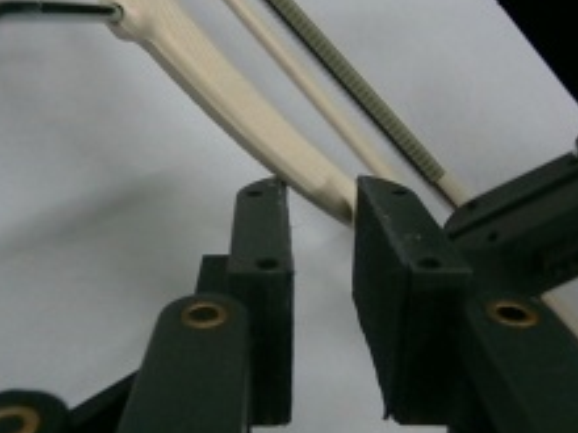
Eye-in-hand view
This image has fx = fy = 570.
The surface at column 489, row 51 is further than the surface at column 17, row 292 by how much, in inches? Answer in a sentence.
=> In this image, the surface at column 489, row 51 is behind the surface at column 17, row 292 by roughly 8.8 in.
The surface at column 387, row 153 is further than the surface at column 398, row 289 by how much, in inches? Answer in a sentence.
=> In this image, the surface at column 387, row 153 is behind the surface at column 398, row 289 by roughly 5.0 in.
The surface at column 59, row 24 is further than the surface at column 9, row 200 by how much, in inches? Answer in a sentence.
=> In this image, the surface at column 59, row 24 is behind the surface at column 9, row 200 by roughly 0.8 in.
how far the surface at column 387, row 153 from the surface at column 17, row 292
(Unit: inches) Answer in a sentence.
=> Between the surface at column 387, row 153 and the surface at column 17, row 292, the distance is 5.3 in.
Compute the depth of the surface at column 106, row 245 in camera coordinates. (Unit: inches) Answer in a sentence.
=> Relative to the camera, the surface at column 106, row 245 sits at a depth of 4.7 in.
